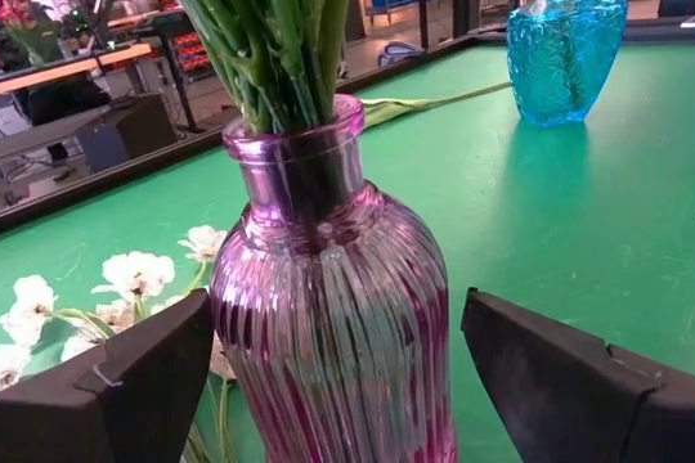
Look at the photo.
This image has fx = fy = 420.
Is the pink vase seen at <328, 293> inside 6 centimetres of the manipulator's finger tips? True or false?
True

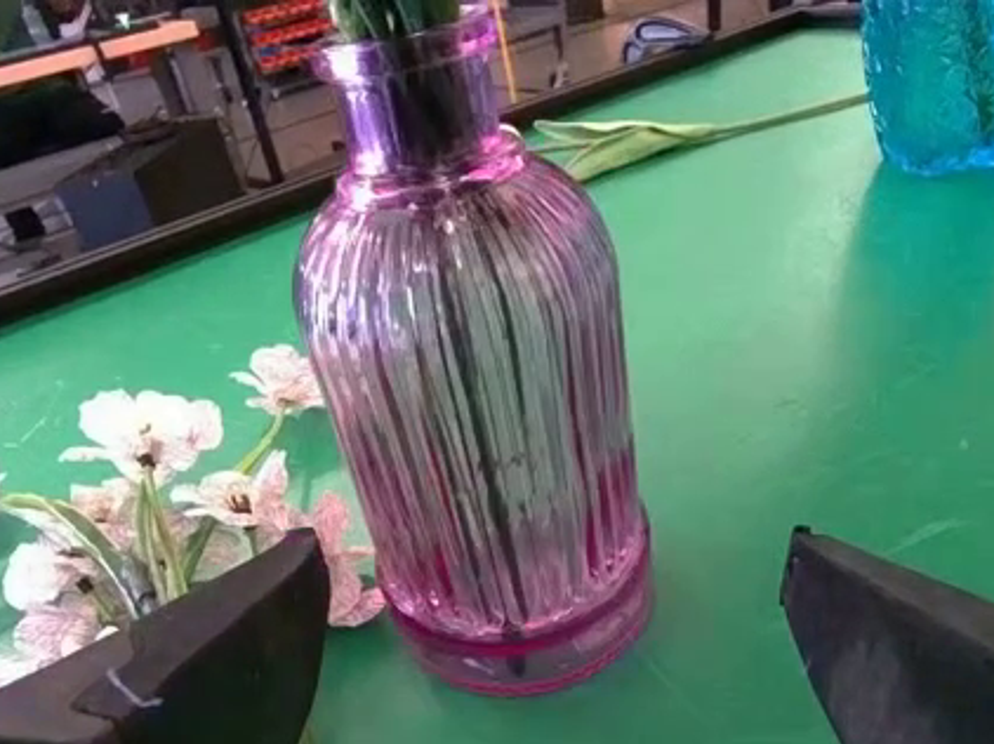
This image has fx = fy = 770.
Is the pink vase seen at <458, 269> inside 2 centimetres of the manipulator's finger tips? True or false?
False

